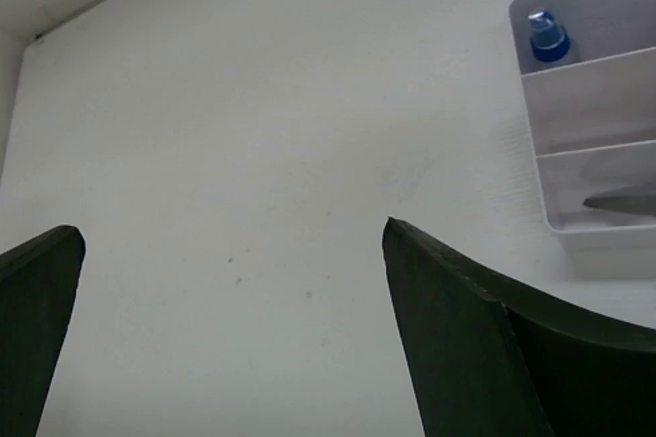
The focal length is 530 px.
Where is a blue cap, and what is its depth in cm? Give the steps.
Position in the image: (551, 44)
Opposite edges: (531, 39), (563, 31)
Span in the image = sqrt((563 - 531)^2 + (39 - 31)^2) = 33 px
Physical span: about 2.2 cm
Distance = focal length * physical span / span in the image = 530 * 2.2 / 33 = 35.3 cm
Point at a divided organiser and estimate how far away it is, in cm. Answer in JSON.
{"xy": [599, 108], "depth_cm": 36.9}
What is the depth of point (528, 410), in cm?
7.2
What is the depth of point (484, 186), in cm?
45.4
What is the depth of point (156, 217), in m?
0.680
